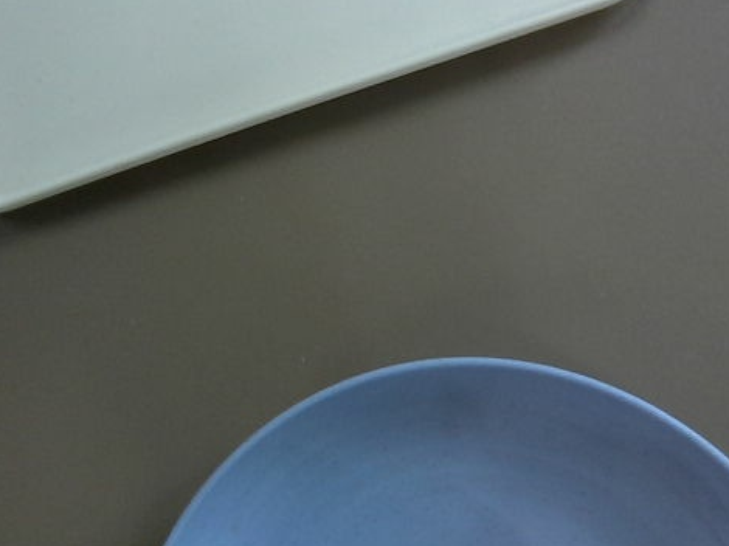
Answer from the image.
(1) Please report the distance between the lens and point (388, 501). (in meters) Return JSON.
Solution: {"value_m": 0.268}
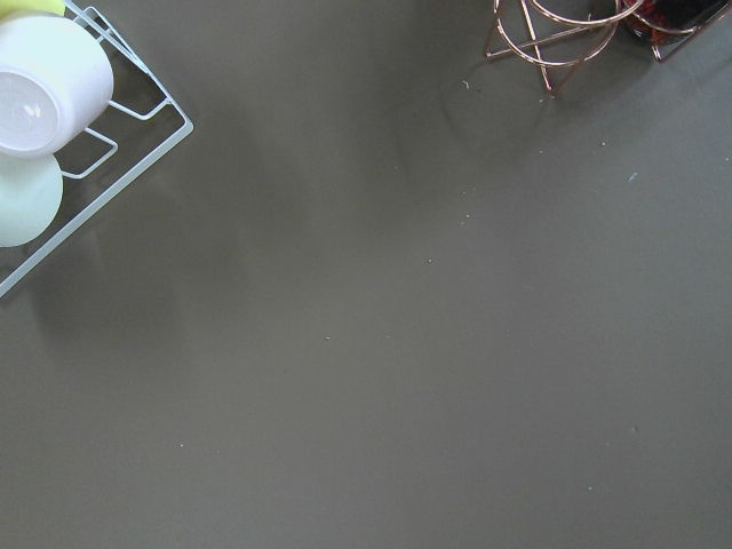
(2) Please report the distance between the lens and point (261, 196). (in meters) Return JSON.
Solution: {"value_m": 0.437}
